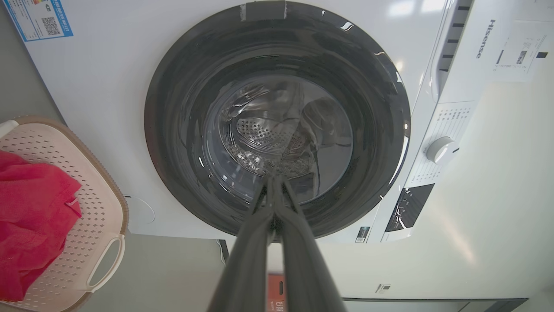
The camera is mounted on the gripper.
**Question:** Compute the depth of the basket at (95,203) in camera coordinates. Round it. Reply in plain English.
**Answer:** Along the camera's viewing axis, the basket at (95,203) is 45 cm out.

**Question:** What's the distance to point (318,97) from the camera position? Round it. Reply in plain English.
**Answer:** From the lens, point (318,97) is about 42 cm away.

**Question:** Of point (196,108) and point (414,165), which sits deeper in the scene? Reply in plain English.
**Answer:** Between point (196,108) and point (414,165), the one lying at greater depth is point (414,165).

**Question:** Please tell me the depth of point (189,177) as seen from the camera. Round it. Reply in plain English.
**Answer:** Point (189,177) is at a depth of 48 cm.

